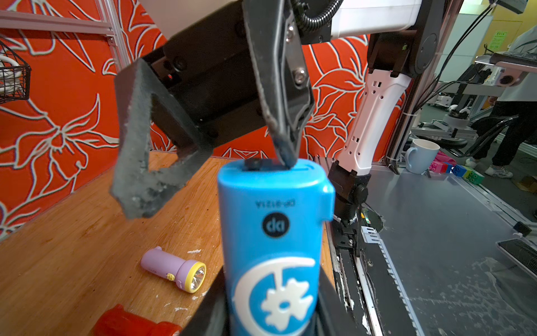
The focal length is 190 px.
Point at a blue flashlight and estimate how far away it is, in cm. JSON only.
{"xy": [273, 232], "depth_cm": 5.8}
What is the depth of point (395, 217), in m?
0.508
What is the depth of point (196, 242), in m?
0.422
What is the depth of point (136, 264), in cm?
37.6
